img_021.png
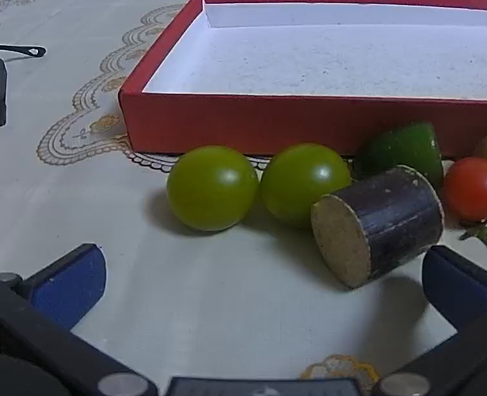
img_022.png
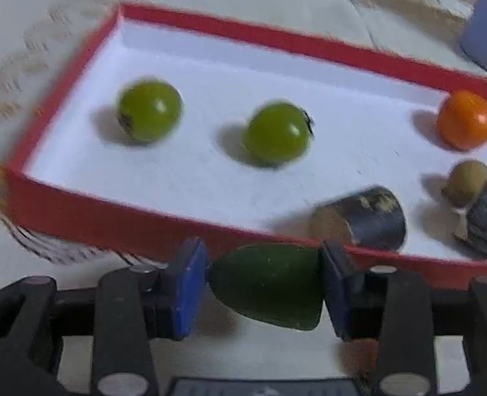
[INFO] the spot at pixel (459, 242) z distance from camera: 10 inches.
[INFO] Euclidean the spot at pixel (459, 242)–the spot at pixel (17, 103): 11 inches.
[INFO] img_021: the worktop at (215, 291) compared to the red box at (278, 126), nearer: The worktop.
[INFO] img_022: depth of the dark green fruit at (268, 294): 5 inches.
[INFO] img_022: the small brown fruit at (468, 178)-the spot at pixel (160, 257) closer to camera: The spot at pixel (160, 257).
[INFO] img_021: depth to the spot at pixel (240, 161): 7 inches.
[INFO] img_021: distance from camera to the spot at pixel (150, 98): 9 inches.
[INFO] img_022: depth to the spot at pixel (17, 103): 10 inches.
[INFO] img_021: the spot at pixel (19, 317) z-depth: 3 inches.
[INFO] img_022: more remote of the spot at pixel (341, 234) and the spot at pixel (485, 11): The spot at pixel (485, 11).
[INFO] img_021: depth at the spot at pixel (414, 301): 6 inches.
